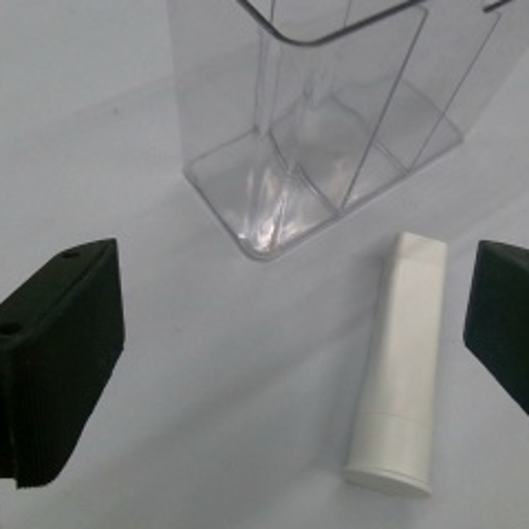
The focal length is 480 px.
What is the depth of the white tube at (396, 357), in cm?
16.4
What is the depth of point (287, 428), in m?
0.162
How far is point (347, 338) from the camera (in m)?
0.179
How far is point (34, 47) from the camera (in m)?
0.236
